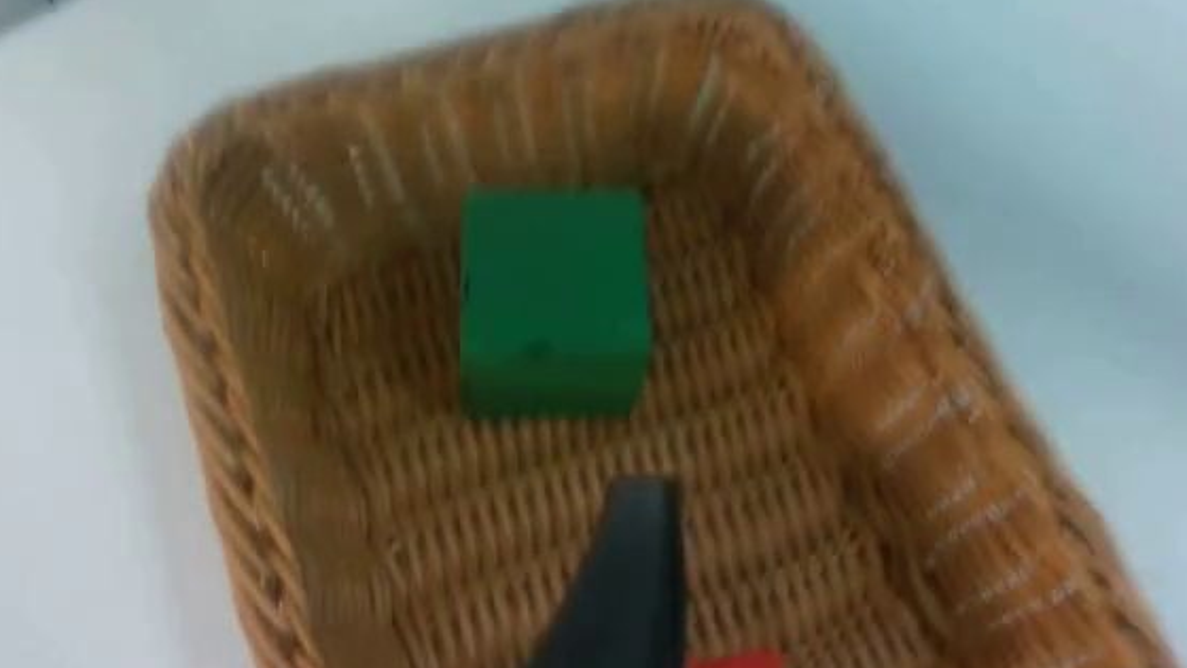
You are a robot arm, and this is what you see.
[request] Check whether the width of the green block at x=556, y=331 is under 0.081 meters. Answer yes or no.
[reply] Yes
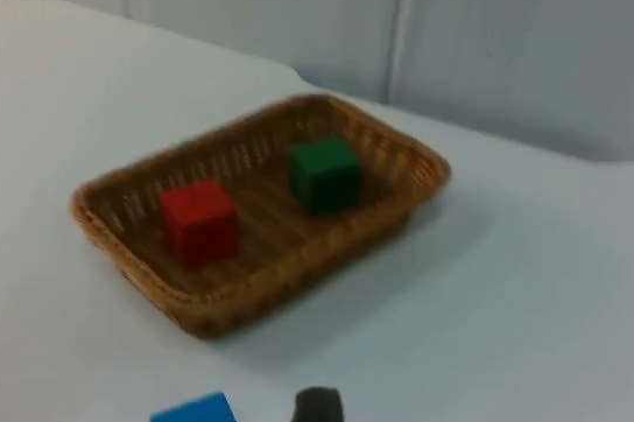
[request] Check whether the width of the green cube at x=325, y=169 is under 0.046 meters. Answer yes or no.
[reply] No
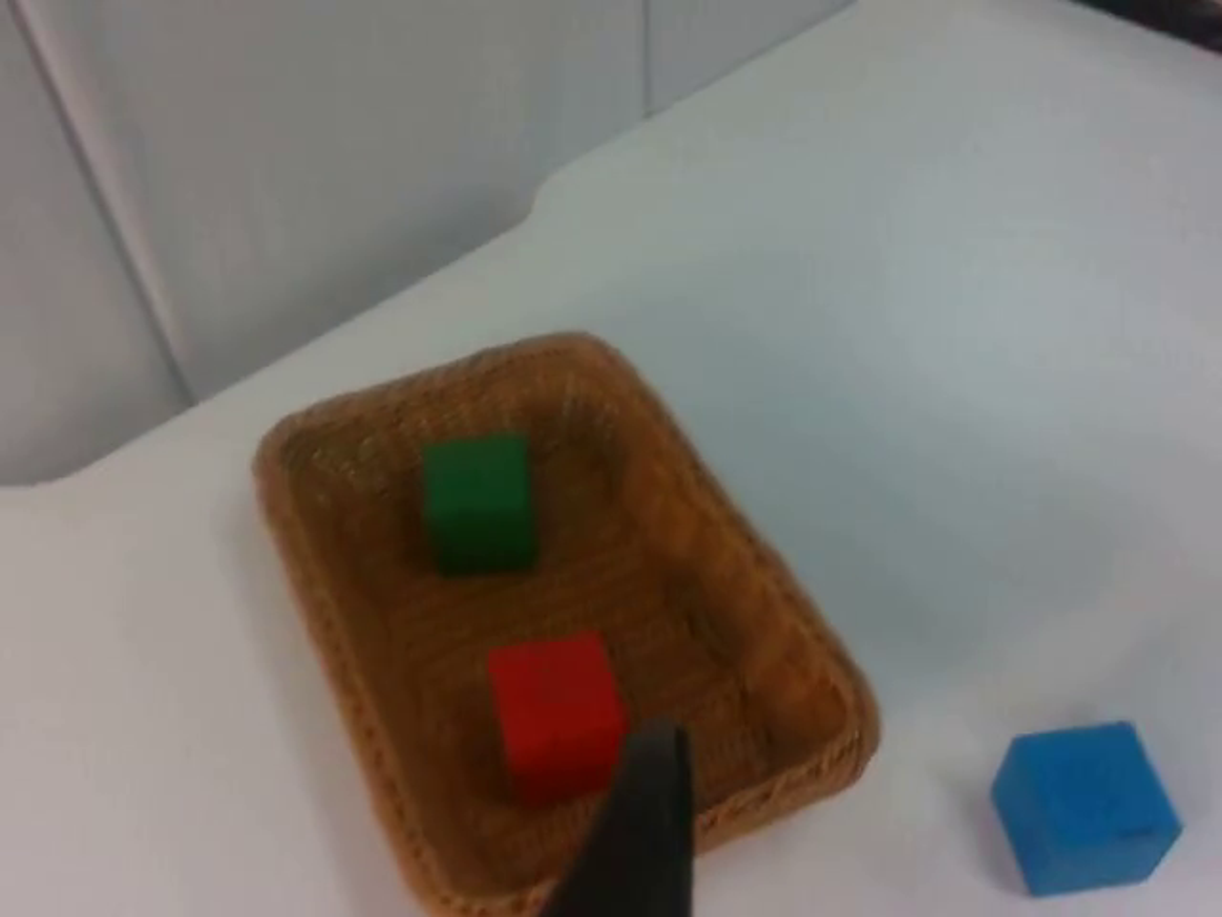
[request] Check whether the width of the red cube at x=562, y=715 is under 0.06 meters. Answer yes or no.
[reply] Yes
